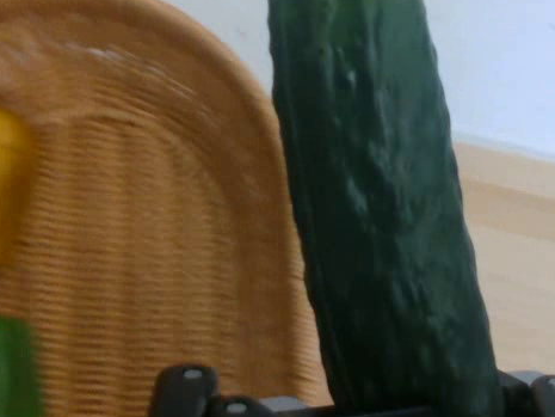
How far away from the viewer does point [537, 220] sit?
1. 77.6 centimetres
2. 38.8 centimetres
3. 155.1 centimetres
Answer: 2
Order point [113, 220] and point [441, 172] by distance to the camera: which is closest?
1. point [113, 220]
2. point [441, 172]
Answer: 2
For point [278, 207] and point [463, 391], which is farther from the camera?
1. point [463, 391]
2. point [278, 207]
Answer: 2
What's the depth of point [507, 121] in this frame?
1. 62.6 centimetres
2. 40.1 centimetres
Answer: 2
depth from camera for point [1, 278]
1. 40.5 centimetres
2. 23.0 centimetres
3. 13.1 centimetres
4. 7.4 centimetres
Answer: 1
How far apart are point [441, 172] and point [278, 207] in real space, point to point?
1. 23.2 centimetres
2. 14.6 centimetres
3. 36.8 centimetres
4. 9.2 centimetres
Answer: 1
